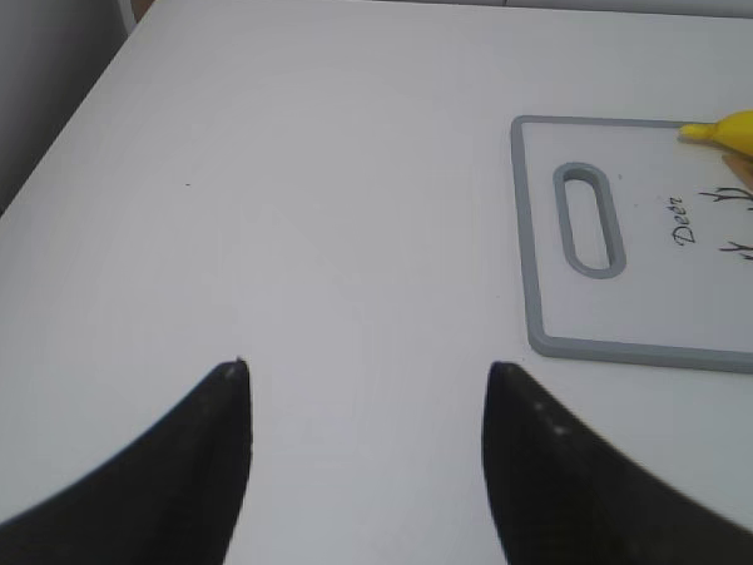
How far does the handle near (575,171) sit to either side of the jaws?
That's 16.7 centimetres to the right.

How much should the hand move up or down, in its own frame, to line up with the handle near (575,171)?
The gripper should go 4.1 centimetres down.

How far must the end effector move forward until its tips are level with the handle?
Something like 37.0 centimetres.

